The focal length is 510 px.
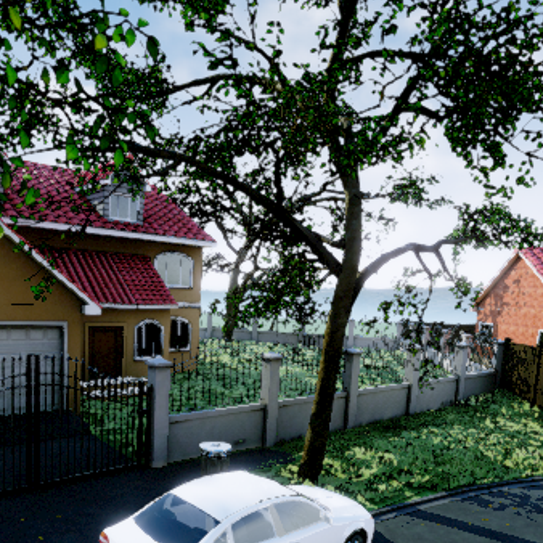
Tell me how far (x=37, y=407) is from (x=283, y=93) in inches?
287

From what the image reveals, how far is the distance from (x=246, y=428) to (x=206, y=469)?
3666mm

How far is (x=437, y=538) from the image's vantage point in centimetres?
902

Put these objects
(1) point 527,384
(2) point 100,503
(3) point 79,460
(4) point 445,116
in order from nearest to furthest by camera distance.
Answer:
(2) point 100,503
(3) point 79,460
(4) point 445,116
(1) point 527,384

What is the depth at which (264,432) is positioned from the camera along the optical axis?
1371cm

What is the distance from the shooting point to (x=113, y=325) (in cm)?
1921

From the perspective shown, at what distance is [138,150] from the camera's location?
11733mm

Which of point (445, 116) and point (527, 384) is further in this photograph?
point (527, 384)

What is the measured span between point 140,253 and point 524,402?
1712cm

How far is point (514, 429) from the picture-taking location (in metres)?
17.7

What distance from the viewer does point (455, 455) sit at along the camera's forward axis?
46.8ft

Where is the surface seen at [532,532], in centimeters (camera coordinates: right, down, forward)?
(485, 495, 970)

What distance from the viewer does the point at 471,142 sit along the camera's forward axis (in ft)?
39.0

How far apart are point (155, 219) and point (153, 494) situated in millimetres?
16270

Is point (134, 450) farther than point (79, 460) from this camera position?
Yes

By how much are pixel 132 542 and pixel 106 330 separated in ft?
46.5

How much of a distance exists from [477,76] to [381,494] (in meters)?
8.66

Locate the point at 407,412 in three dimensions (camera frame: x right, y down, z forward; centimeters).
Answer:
(485, 524, 1900)

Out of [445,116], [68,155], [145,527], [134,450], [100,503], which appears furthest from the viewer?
[445,116]

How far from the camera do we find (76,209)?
9371 mm

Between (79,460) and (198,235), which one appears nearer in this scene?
(79,460)

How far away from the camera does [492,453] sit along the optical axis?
48.2 feet

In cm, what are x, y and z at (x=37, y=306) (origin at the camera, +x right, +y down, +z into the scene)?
(-643, 96, 1339)
